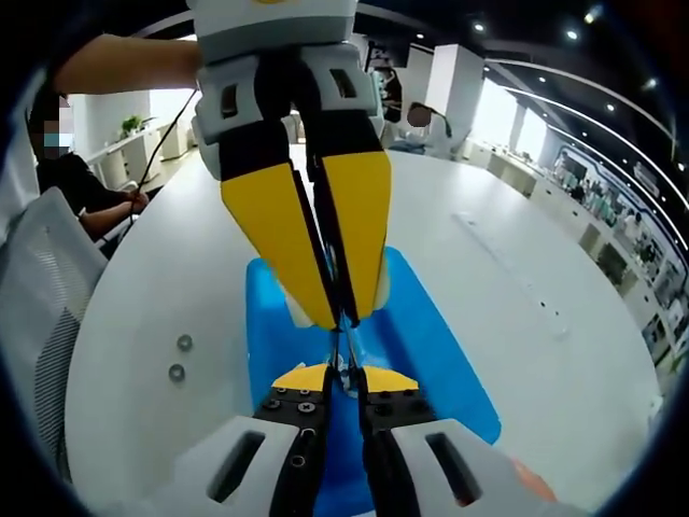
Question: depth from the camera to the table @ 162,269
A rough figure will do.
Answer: 20cm.

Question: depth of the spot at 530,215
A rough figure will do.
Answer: 51cm.

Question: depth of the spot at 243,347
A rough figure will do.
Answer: 16cm.

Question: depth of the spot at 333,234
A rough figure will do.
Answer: 6cm.

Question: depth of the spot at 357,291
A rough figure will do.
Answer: 6cm.

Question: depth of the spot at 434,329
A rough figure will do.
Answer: 14cm.

